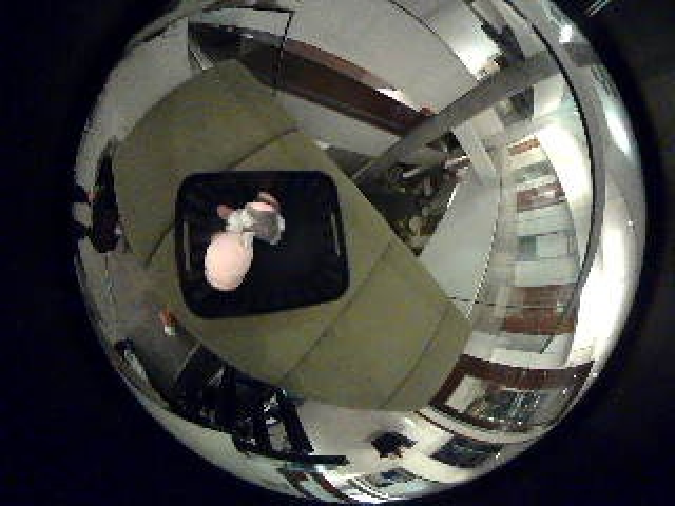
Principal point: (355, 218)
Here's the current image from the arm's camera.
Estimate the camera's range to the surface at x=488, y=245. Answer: 2.3 m
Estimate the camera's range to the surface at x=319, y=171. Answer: 0.3 m
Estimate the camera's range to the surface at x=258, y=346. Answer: 0.3 m
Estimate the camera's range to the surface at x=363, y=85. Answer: 3.4 m
